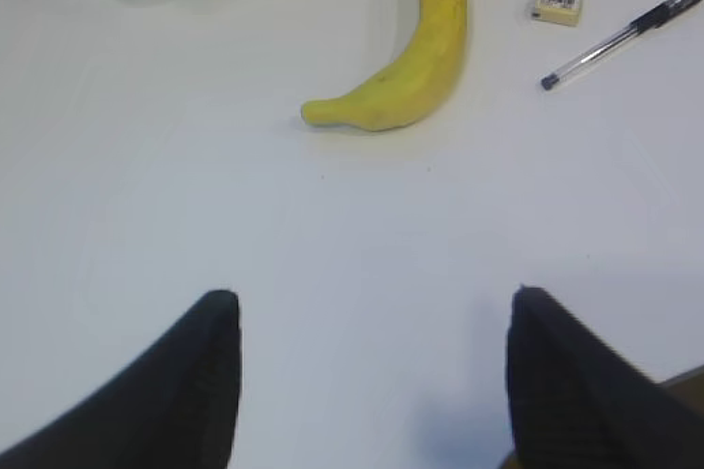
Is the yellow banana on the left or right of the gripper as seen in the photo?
right

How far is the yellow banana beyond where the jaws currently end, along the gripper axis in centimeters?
32.5 cm

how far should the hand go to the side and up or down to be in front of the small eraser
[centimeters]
right 13.5 cm / up 0.3 cm

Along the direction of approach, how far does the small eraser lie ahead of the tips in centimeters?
38.5 cm

